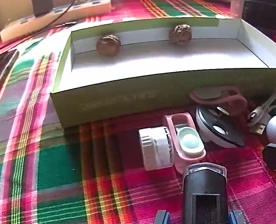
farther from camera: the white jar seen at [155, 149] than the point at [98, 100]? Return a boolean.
false
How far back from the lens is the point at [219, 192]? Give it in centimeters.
11 centimeters
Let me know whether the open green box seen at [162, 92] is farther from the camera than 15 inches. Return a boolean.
false
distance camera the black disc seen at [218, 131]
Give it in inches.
5 inches
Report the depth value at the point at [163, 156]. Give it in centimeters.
13 centimeters
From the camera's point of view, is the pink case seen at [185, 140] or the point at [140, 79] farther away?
the point at [140, 79]
